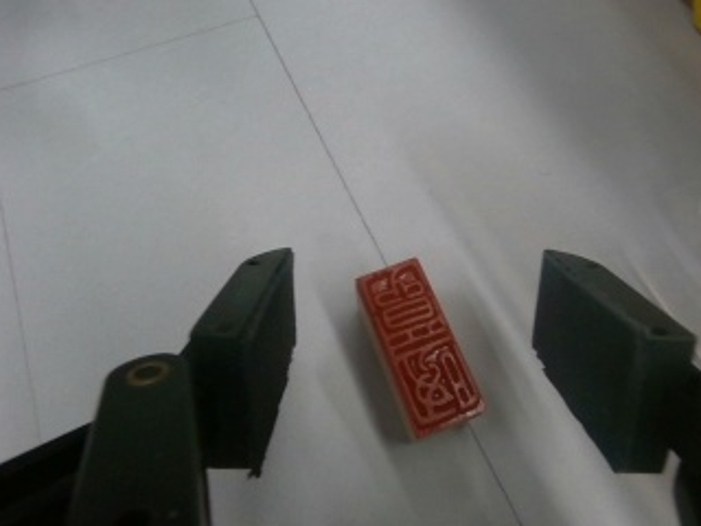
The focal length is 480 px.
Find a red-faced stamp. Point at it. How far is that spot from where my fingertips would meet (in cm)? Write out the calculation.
Where the fingertips would meet: at (411, 290), depth ≈ 11.2 cm
Red-faced stamp: at (417, 347), depth ≈ 9.8 cm
Forward = object depth − fingertip depth = 9.8 − 11.2 = -1.4 cm
Right of the fingertips ≈ 0.0 cm
Down from the fingertips ≈ 1.1 cm
Distance = √(forward² + right² + down²) = √((-1.4)² + 0.0² + 1.1²) = 1.8 cm
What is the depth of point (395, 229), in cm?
13.5
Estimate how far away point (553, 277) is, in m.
0.09
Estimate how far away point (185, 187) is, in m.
0.14
